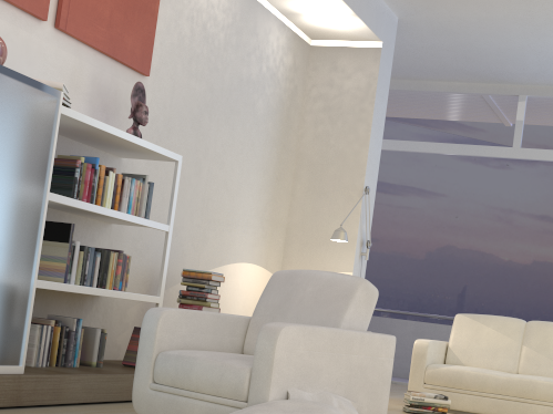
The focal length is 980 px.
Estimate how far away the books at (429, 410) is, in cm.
758.2
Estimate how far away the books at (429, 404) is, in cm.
758.4
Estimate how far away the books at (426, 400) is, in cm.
758.5
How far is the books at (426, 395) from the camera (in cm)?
758.6
